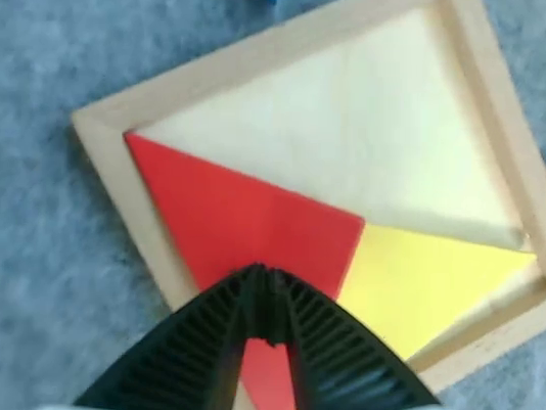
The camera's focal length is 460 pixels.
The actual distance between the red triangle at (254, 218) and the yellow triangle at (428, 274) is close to 56 mm.
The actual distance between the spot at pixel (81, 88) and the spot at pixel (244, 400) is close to 97 mm.
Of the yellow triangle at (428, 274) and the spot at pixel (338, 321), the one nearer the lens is the spot at pixel (338, 321).
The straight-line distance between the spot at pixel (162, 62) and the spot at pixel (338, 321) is 85 mm.
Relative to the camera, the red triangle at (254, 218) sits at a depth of 126 mm.
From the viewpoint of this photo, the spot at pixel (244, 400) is 133 mm away.
